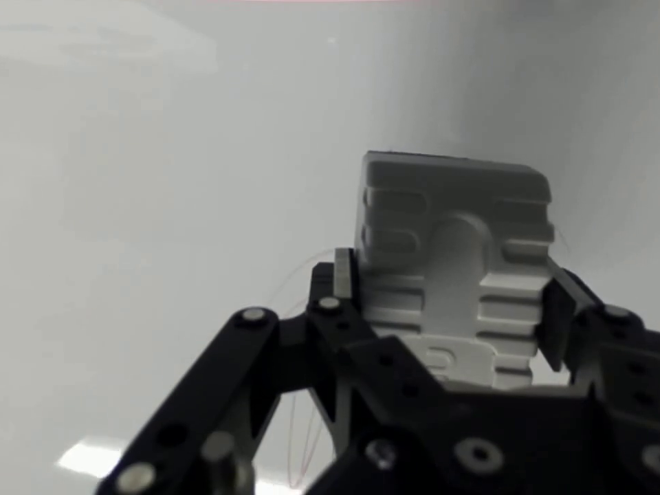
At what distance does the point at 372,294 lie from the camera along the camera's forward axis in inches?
6.04

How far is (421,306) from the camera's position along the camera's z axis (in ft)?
0.502

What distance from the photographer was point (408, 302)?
0.153 metres

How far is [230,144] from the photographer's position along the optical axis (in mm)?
317

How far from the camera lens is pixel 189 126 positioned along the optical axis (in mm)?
317

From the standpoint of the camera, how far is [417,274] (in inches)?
5.97

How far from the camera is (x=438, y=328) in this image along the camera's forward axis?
15.3 cm

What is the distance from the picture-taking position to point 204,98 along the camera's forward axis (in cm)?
31.2

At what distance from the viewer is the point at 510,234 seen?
15.1 centimetres

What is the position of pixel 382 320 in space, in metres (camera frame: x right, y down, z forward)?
(0.016, 0.022, 0.154)

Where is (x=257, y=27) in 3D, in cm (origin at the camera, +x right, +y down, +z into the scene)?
(-4.3, -13.1, 29.9)

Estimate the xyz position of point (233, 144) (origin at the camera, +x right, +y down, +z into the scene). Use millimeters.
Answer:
(-61, -66, 317)

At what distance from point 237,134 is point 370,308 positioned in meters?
0.198
